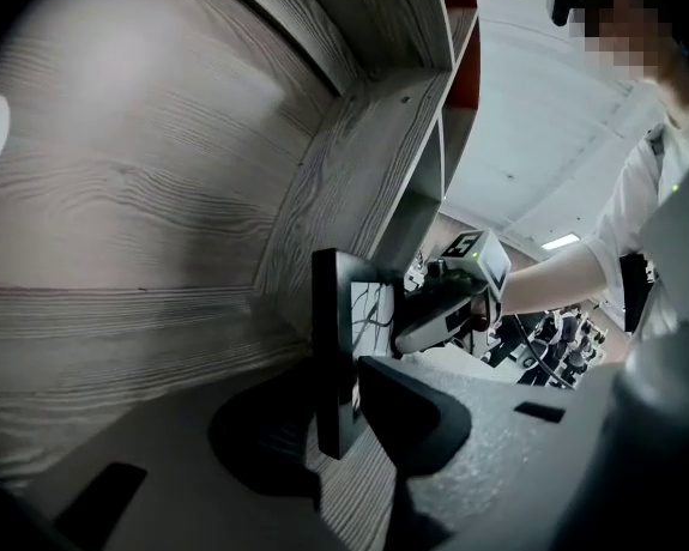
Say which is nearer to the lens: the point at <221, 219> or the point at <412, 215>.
The point at <221, 219>, it seems.
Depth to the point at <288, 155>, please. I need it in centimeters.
It's 18 cm away.
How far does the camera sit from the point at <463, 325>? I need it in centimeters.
Approximately 20 cm.
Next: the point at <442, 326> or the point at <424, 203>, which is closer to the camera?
That's the point at <442, 326>.
